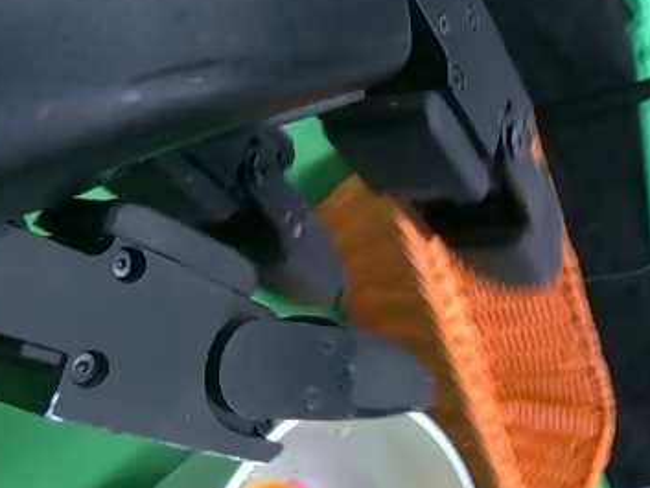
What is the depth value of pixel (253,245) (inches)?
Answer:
Maybe 5.9 in.
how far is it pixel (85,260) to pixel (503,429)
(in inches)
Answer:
Roughly 19.2 in.
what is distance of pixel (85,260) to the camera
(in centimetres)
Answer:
It's 8.8 cm away.
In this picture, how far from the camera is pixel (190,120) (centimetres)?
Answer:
Roughly 7.2 cm.
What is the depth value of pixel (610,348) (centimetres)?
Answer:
Pixel (610,348) sits about 94.9 cm away.
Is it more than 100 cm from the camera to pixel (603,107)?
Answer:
No.
